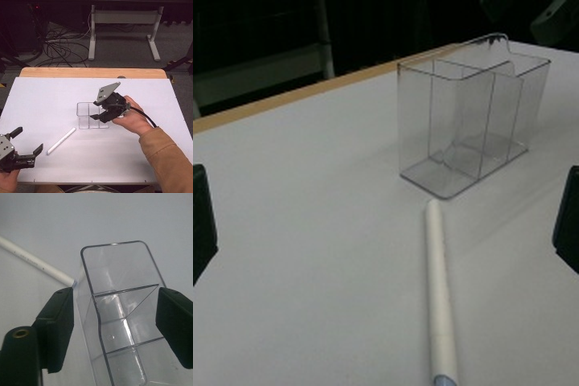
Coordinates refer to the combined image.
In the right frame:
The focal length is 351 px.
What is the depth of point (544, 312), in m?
0.203
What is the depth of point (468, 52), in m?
0.317
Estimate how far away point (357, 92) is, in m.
0.518
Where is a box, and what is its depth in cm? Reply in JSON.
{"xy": [473, 121], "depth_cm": 26.4}
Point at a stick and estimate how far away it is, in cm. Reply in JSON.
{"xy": [438, 296], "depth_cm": 20.5}
